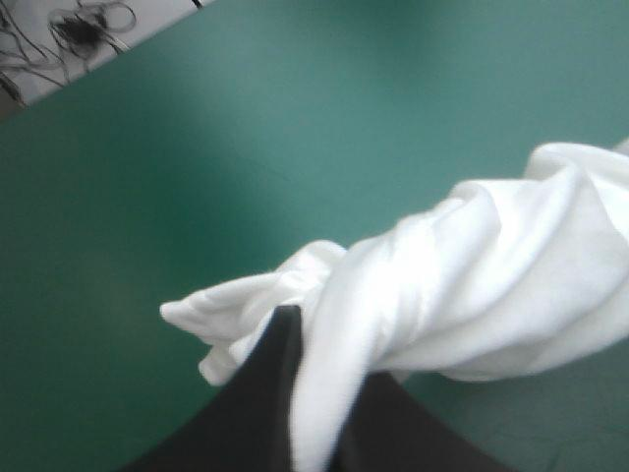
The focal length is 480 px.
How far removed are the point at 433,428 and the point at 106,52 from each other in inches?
81.47

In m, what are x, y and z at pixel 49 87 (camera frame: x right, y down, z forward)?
(-0.979, -0.470, 1.845)

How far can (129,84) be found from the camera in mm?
613

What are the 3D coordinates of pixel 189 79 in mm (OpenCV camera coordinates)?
(-147, -162, 594)

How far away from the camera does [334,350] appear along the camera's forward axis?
3.66 inches

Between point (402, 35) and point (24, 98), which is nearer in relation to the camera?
point (402, 35)

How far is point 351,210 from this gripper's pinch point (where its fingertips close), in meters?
0.35

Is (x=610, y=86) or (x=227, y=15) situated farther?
(x=227, y=15)

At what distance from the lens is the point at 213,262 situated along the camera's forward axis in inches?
18.89

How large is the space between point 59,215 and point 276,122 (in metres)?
0.26

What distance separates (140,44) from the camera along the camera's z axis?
25.16 inches

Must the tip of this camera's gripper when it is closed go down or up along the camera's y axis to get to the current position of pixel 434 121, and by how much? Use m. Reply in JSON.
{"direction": "up", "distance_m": 0.123}

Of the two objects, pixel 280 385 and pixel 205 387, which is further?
pixel 205 387

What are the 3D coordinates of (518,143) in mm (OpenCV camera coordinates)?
(197, -65, 464)

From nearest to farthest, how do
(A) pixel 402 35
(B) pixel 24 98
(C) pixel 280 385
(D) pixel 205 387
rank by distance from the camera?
(C) pixel 280 385 → (D) pixel 205 387 → (A) pixel 402 35 → (B) pixel 24 98

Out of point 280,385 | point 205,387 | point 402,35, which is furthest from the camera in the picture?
point 402,35

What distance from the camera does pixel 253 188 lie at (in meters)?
0.51

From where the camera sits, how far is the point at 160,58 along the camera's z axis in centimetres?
62.0

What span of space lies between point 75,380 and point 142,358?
6.7cm

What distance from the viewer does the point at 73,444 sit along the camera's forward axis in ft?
1.42

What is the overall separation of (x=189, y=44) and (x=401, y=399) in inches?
24.32

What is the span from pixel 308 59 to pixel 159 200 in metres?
0.23

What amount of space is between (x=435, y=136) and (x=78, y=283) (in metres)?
0.39

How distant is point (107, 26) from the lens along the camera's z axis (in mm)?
1959

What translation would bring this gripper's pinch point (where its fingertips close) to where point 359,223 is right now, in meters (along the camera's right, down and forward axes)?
(0.045, -0.020, 0.344)

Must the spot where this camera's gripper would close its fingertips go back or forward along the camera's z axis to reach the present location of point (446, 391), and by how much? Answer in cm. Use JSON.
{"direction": "forward", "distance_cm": 26.8}

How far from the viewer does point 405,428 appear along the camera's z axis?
6.8 cm
